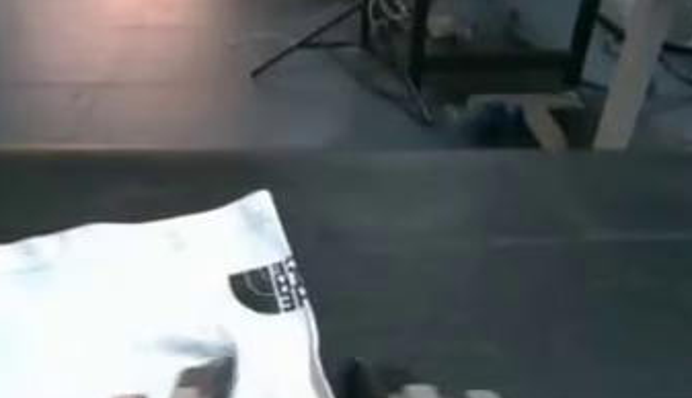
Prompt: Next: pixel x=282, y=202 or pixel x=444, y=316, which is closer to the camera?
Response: pixel x=444, y=316

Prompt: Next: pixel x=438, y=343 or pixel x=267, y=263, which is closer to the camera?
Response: pixel x=438, y=343

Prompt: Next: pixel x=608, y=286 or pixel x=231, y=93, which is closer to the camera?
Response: pixel x=608, y=286

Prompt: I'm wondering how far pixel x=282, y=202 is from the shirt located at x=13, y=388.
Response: 126 millimetres

